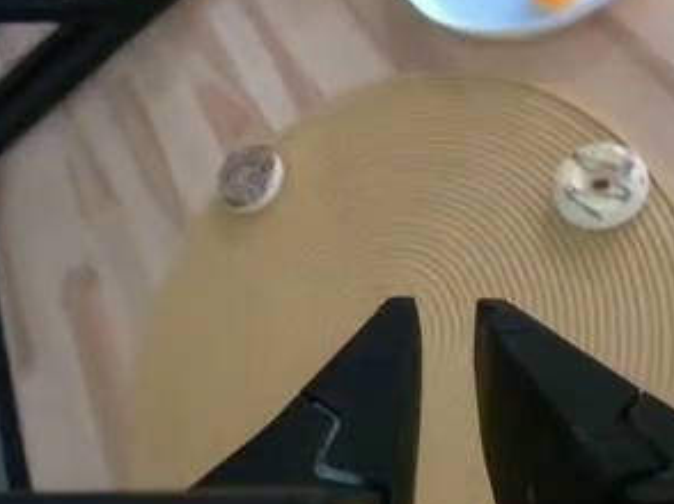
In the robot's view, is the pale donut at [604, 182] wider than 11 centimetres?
No
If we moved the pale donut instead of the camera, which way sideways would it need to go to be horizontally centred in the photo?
Left
